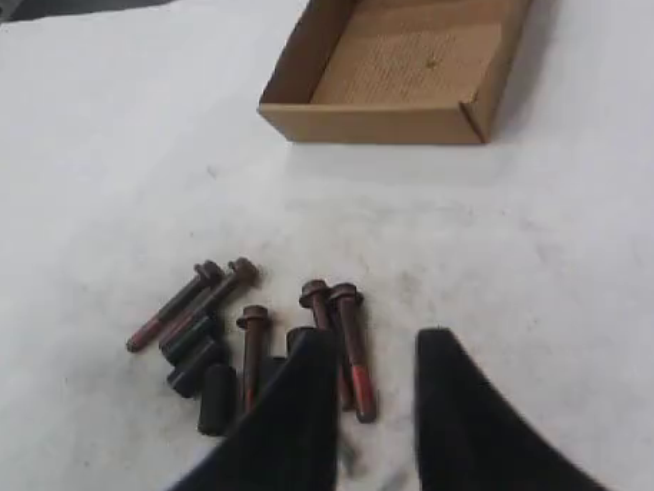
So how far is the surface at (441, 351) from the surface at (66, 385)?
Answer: 41.7 cm.
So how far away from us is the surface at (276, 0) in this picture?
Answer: 60.2 cm.
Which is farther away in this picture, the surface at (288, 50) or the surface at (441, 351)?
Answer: The surface at (288, 50).
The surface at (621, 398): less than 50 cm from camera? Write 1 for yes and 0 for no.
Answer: 1
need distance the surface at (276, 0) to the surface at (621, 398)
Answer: 44.2 cm.
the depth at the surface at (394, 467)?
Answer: 34.1 cm.
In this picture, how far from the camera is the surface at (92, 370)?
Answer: 47.1 cm.
